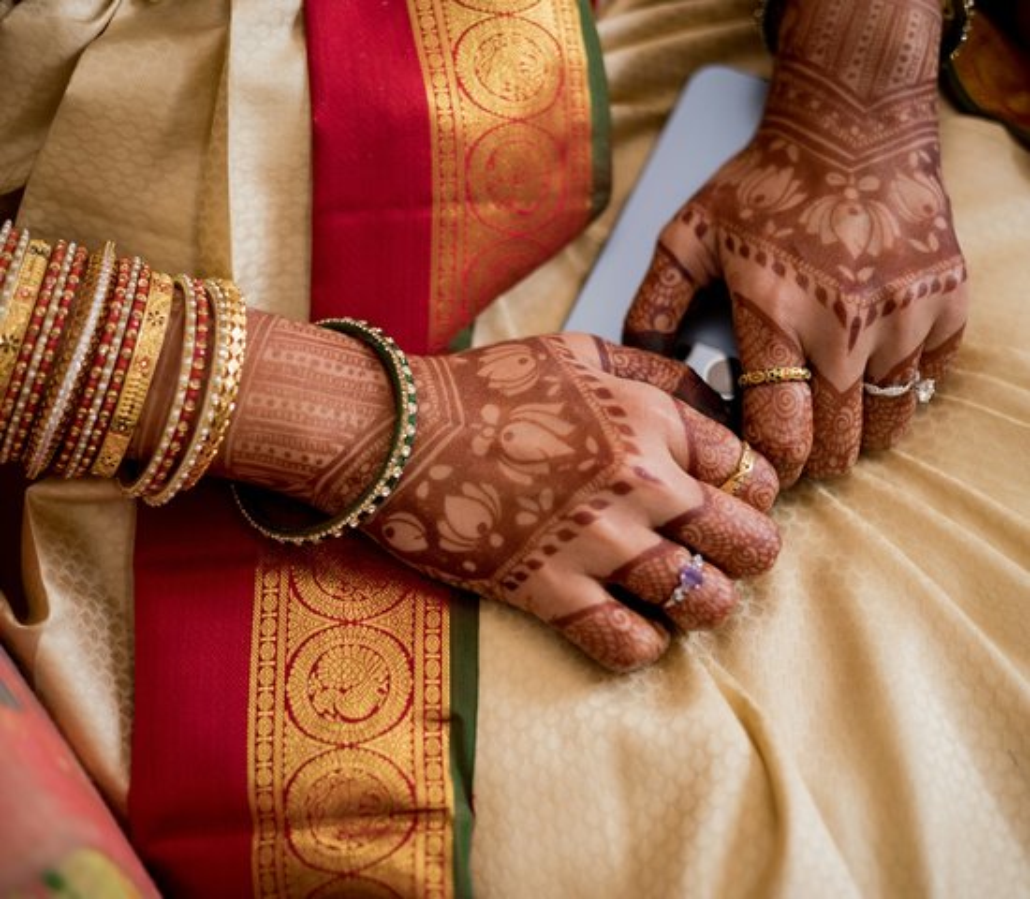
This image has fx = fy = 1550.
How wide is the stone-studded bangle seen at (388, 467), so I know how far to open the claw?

57 millimeters

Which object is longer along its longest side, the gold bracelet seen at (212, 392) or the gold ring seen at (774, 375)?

the gold bracelet

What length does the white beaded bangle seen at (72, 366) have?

62 millimeters

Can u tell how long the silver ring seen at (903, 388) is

21 millimeters

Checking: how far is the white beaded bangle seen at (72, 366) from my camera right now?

387 millimeters

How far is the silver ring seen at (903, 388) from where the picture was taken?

445 millimeters

